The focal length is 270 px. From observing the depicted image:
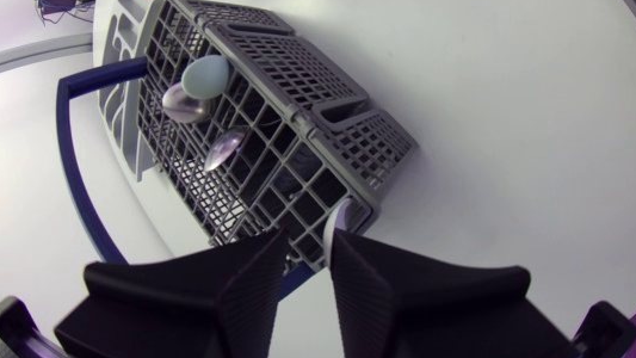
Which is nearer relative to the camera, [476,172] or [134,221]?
[476,172]

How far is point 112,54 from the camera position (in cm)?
43.7

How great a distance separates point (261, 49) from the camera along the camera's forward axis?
166 mm

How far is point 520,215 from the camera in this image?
185 mm

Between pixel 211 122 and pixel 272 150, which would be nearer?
pixel 272 150

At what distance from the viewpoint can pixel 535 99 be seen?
151 millimetres

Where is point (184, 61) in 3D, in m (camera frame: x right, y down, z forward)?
(-0.098, -0.085, 0.167)

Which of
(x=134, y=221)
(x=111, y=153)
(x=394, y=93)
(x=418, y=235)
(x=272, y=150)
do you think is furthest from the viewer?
(x=111, y=153)

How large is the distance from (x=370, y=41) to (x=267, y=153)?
137 millimetres

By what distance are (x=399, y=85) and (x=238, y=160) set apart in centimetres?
14.2

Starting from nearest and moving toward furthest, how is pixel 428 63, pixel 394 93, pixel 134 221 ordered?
1. pixel 428 63
2. pixel 394 93
3. pixel 134 221

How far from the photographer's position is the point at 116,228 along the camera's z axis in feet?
1.90

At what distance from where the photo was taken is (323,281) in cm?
33.8

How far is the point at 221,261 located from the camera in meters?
0.06

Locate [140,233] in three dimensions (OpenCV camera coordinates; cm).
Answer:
(-48.3, 15.7, 61.5)

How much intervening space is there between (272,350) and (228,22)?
0.62m

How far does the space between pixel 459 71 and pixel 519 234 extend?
5.97 inches

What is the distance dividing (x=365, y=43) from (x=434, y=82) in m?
0.07

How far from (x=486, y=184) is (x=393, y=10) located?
164 mm

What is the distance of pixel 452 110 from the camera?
7.55 inches

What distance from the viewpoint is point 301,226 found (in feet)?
0.49

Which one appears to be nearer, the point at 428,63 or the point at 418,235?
the point at 428,63

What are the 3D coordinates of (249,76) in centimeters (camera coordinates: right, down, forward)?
(-3.6, -5.4, 13.3)
